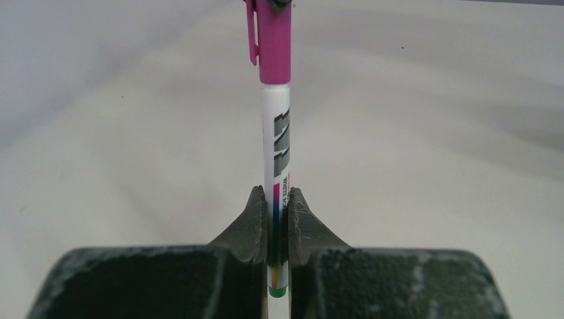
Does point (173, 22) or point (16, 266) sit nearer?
point (16, 266)

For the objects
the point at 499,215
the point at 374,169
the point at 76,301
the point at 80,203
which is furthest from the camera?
the point at 80,203

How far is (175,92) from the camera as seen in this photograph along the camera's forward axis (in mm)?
468

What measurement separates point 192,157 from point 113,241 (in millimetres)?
125

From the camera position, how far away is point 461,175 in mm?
262

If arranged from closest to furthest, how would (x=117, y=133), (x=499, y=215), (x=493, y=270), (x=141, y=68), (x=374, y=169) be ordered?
1. (x=493, y=270)
2. (x=499, y=215)
3. (x=374, y=169)
4. (x=117, y=133)
5. (x=141, y=68)

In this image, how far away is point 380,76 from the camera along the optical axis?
1.251 ft

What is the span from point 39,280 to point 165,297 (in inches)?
14.28

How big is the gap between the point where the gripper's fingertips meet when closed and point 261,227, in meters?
0.056

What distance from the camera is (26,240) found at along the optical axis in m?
0.326

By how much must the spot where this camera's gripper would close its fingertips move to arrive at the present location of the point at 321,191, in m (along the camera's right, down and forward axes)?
(0.040, 0.013, 0.135)

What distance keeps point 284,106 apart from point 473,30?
44.3 cm

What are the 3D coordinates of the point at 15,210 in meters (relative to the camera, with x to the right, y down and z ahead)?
(-0.345, 0.064, 0.365)

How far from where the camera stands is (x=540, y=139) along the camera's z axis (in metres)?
0.268

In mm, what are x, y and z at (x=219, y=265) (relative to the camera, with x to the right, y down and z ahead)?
(-7, 12, 33)

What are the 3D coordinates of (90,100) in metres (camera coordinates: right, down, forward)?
(-0.355, -0.110, 0.520)

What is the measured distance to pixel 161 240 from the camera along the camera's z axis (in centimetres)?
28.7

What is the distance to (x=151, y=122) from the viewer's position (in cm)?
42.8

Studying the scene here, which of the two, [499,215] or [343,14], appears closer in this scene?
[499,215]

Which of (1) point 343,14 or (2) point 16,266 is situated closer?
(2) point 16,266

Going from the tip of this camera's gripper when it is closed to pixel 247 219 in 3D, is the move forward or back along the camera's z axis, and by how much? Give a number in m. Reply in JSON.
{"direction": "back", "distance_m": 0.048}

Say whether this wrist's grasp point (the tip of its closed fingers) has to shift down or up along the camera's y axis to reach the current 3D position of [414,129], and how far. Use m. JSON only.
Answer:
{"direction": "up", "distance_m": 0.052}

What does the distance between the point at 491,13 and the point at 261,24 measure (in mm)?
493

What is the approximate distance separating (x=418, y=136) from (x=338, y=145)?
3.34 inches

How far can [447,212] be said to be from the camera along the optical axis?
24.3cm

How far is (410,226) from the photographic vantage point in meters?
0.242

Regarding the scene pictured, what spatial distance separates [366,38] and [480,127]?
0.237 m
